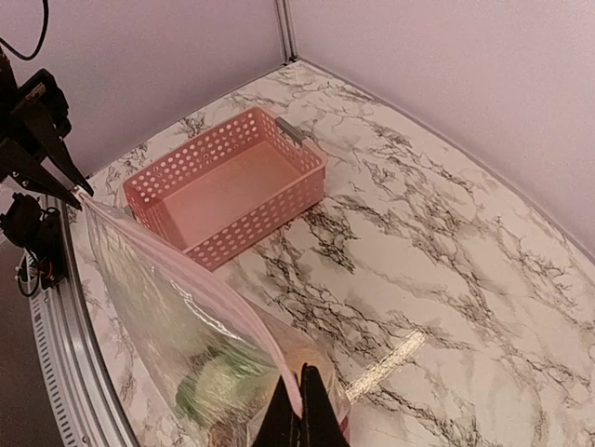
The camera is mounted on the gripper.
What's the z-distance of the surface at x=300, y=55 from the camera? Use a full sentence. Seen from the camera, the surface at x=300, y=55 lies at a depth of 83.9cm.
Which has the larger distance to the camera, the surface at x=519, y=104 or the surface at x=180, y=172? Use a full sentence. For the surface at x=519, y=104 versus the surface at x=180, y=172, the deeper object is the surface at x=180, y=172.
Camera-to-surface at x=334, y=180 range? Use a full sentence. Relative to the camera, the surface at x=334, y=180 sits at a depth of 53.6cm.
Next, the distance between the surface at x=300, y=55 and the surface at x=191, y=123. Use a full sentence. The surface at x=300, y=55 and the surface at x=191, y=123 sit about 38.6cm from each other.
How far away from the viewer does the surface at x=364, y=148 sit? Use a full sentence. The photo places the surface at x=364, y=148 at a depth of 57.0cm.
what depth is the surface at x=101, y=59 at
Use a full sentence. The surface at x=101, y=59 is at a depth of 56.8cm.
